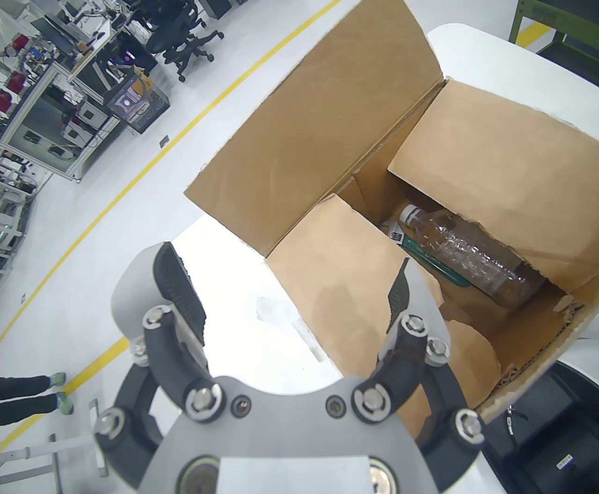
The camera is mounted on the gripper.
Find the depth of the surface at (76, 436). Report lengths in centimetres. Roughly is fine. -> ~141cm
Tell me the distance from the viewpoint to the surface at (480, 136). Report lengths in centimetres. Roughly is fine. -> ~23cm
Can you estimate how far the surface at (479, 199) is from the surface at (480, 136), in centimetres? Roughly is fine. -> ~7cm
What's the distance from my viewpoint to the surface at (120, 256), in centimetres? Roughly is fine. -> ~183cm
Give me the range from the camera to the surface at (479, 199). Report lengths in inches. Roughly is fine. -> ~9in
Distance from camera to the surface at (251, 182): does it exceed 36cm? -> No
